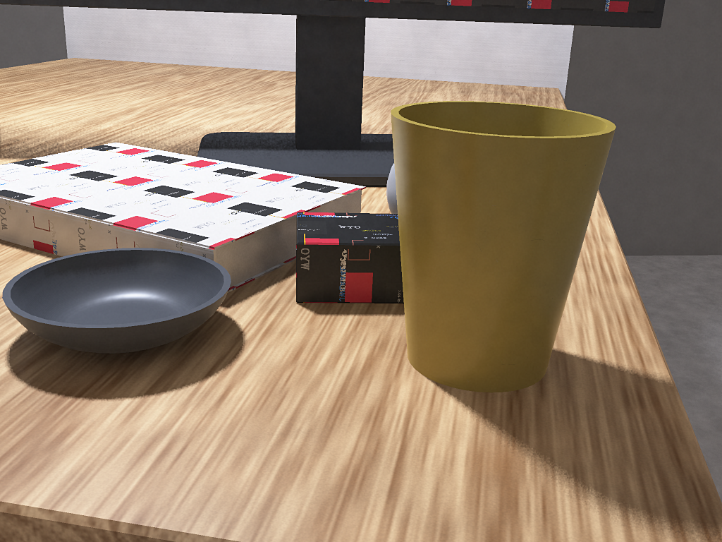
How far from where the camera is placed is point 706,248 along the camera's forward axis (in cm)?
297.2

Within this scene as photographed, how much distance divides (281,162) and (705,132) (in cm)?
258.9

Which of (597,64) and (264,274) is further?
(597,64)

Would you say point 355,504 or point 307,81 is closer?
point 355,504

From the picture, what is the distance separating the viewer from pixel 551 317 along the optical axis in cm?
29.1

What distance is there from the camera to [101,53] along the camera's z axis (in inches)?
54.12

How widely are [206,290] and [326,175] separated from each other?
0.820ft

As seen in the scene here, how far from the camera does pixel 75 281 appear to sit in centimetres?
35.2

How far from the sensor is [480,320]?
28.2 cm

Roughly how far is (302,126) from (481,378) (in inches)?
16.06

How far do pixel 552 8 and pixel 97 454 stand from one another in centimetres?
53.7

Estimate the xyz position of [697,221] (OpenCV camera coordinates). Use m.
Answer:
(1.273, -0.188, 2.927)

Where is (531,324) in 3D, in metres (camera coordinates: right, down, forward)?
(0.063, 0.020, 0.286)

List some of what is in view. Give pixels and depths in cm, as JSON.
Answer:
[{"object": "bowl", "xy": [117, 298], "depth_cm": 35.6}, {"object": "monitor", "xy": [342, 71], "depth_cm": 64.4}]

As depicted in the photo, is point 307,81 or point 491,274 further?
point 307,81

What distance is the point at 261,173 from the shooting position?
0.50 meters

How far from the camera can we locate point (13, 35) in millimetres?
2389

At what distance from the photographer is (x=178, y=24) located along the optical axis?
1.33 metres
